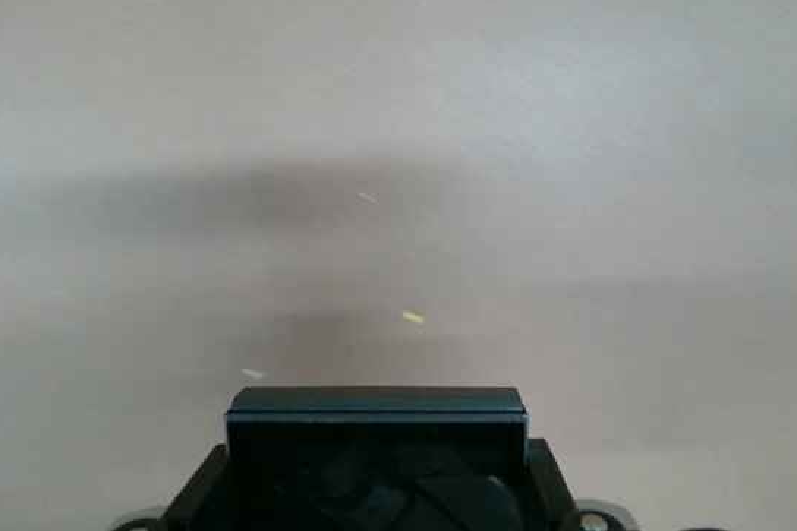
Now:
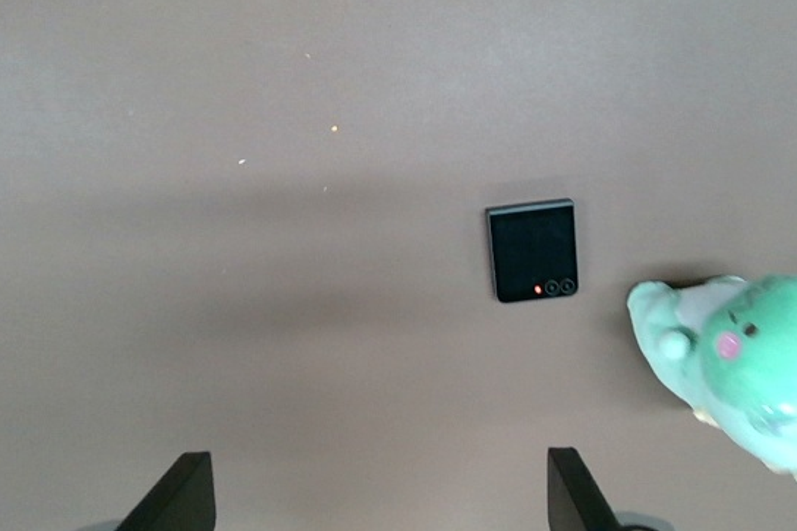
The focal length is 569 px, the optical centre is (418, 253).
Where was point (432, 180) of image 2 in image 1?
[569, 395]
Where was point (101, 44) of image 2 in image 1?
out of view
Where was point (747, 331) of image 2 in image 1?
out of view
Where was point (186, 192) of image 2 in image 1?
[148, 420]
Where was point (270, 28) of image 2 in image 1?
[289, 150]
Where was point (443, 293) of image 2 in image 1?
out of view
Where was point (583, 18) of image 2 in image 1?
out of view
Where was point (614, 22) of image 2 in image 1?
out of view
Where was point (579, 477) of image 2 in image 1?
on the gripper
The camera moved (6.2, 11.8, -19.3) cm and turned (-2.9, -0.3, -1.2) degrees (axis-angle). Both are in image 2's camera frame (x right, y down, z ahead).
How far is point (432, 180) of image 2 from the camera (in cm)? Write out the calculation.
Same point in image 1: (569, 395)
Lens distortion: small
With the camera's turn undone = (569, 395) rotated by (2.9, 0.3, 1.2) degrees = (568, 368)
Disparity in y = 368 − 180 = 188 px
Pixels from centre = 368 − 253 = 115 px
Depth = (focal length × move down − pixels from centre × move ahead) ÷ disparity = (569 × 11.8 − 115 × (-19.3)) ÷ 188 = (6714.2 − (-2219.5)) ÷ 188 = 8933.7 ÷ 188 = 47.5 cm
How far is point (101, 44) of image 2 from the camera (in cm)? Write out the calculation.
Same point in image 1: out of view, so can't triangulate
Estimated depth ≈ 44.8 cm
